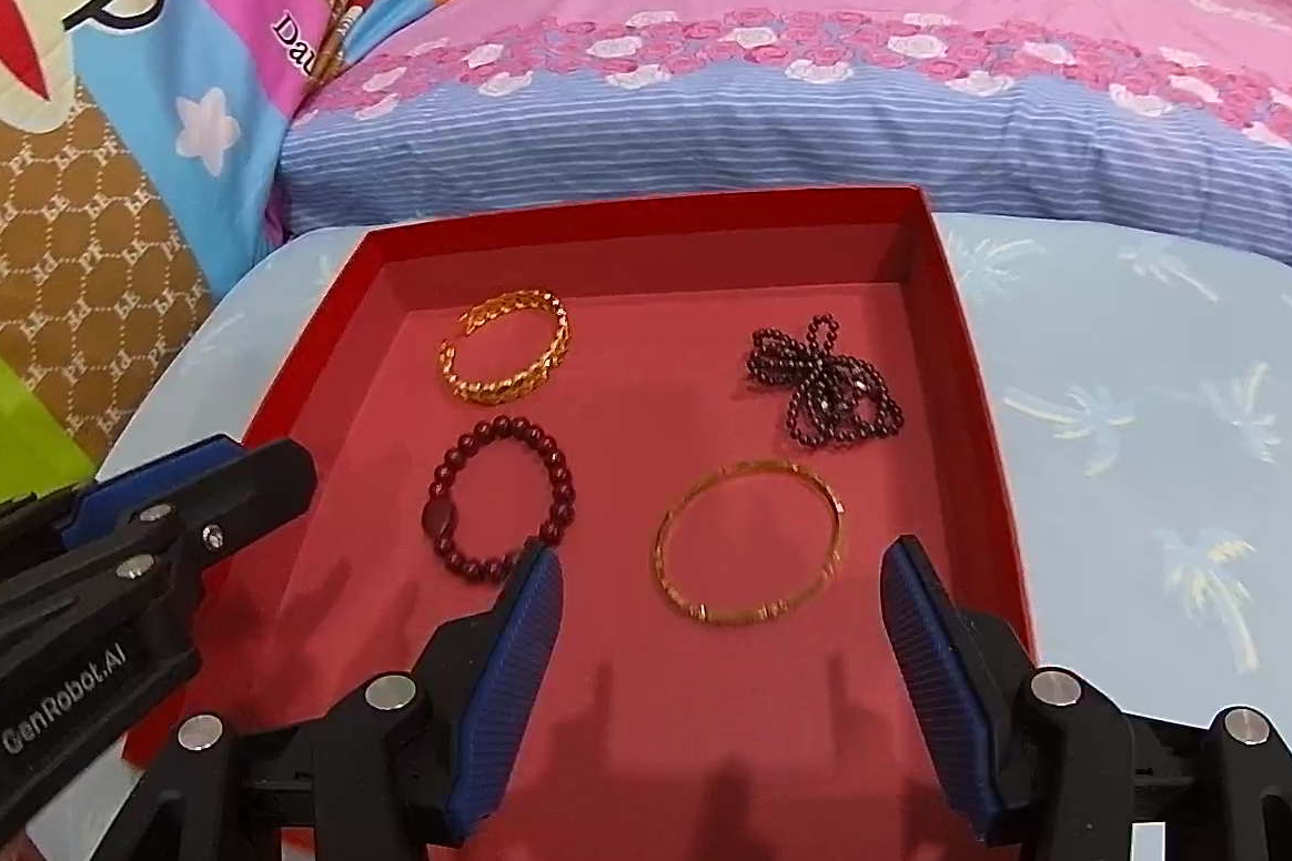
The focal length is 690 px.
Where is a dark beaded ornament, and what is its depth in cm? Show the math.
Position in the image: (838, 404)
Endpoints: (784, 331), (860, 440)
Size in the image = sqrt((860 - 784)**2 + (440 - 331)**2) = 133 px
True size ~ 4.9 cm
Distance = focal length * true size / size in the image = 690 * 4.9 / 133 = 25.4 cm
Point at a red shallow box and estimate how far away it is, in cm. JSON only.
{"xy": [703, 779], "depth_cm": 16.1}
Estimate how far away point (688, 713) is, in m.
0.174
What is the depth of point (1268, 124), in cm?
30.8
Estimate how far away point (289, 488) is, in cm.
13.3
